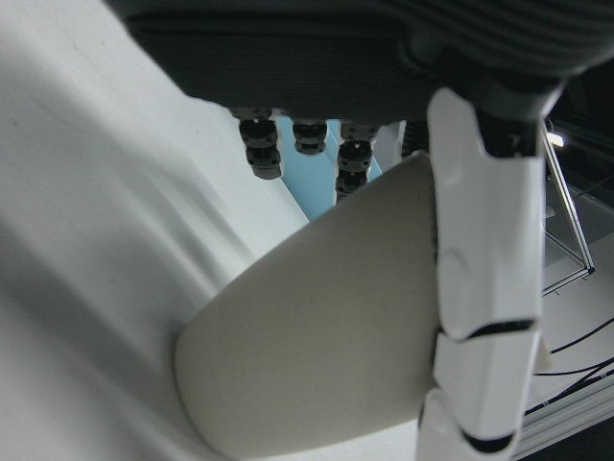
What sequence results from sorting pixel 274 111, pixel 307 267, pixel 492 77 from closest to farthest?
pixel 492 77 < pixel 307 267 < pixel 274 111

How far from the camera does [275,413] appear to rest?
0.126 meters

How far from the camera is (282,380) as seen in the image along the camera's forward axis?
122 millimetres

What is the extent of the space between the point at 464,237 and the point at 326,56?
0.132ft

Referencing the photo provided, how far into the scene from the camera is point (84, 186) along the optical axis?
0.161 metres

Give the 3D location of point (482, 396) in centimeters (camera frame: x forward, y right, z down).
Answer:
(8.3, 3.3, 3.2)

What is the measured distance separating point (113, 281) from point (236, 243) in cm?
13.5

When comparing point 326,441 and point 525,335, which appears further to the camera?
point 326,441

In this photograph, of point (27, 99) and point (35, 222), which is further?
point (27, 99)

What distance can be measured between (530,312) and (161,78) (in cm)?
31.1

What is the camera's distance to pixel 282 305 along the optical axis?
12.3cm

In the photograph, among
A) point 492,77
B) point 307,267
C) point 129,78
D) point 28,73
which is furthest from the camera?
point 129,78

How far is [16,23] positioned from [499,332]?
208mm

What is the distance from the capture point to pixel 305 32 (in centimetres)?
7.4

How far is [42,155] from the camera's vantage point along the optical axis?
14.8cm

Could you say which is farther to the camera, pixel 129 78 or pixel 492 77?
pixel 129 78

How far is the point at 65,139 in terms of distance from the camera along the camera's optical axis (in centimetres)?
16.6

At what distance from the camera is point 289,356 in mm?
121

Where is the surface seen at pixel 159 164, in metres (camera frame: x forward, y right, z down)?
(0.236, -0.079, -0.034)

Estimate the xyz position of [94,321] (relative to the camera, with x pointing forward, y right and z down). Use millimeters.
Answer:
(129, -62, 27)

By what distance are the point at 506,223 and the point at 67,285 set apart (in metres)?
0.117

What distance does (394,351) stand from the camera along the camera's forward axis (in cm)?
11.1
